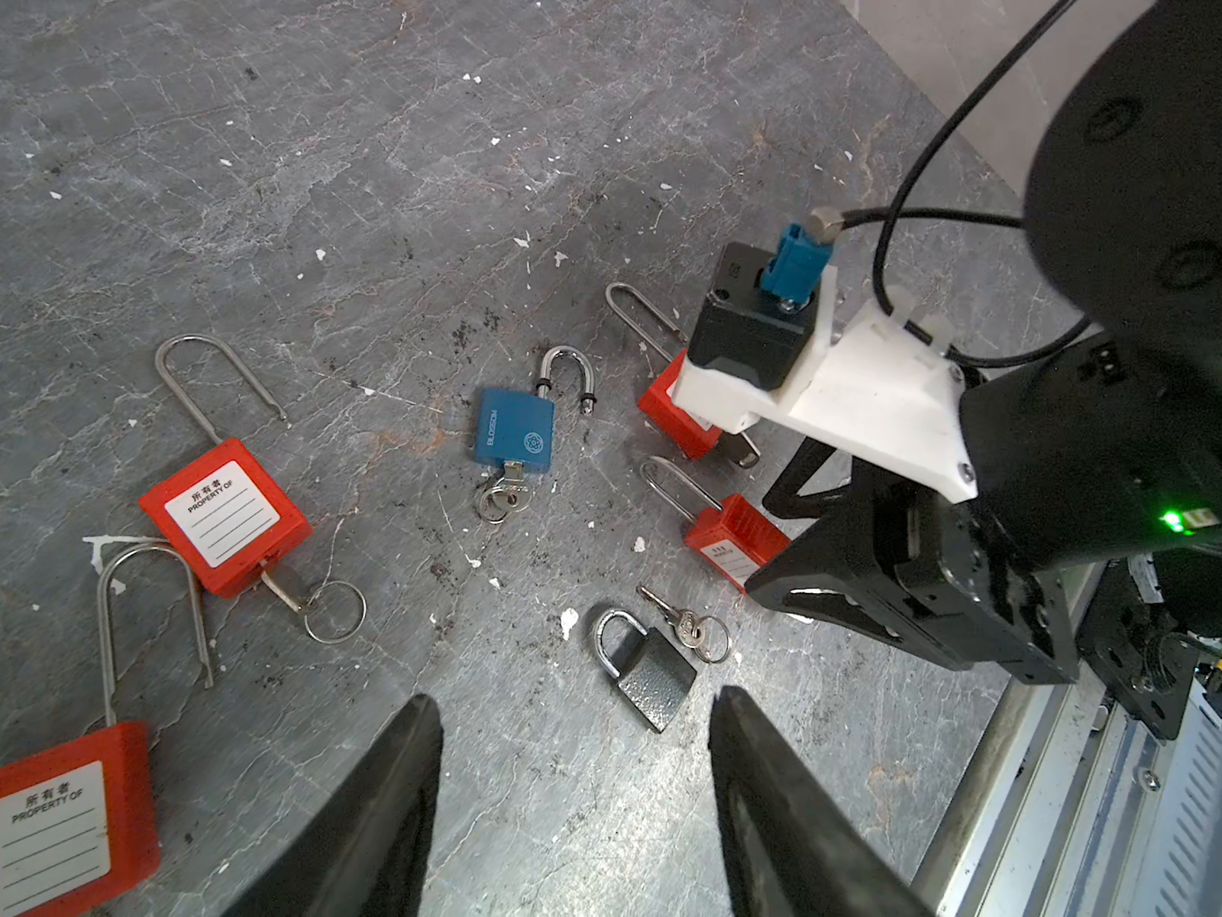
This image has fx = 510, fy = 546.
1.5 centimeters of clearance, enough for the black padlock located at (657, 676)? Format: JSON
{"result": false}

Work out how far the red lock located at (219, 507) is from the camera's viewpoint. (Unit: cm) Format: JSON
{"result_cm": 19.6}

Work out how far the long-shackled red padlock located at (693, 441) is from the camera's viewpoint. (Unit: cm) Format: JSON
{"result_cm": 27.9}

